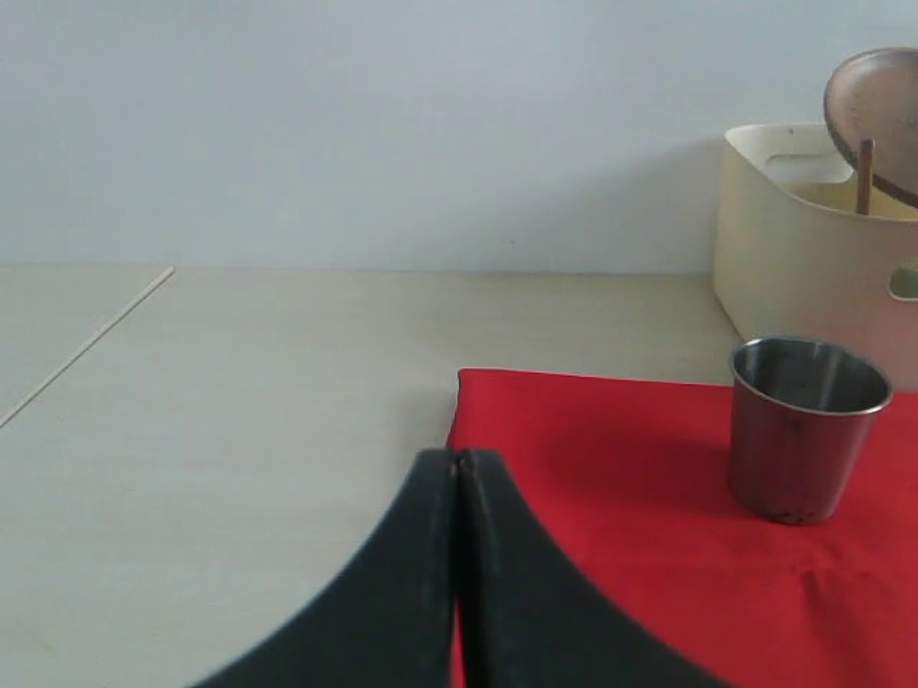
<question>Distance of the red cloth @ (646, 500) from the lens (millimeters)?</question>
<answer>Around 380 mm.</answer>
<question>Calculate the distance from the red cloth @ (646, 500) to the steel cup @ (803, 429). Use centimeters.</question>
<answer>Around 8.9 cm.</answer>
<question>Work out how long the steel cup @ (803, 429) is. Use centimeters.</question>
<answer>Around 9.4 cm.</answer>
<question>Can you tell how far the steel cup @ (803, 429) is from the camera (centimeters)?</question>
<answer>Around 33.6 cm.</answer>
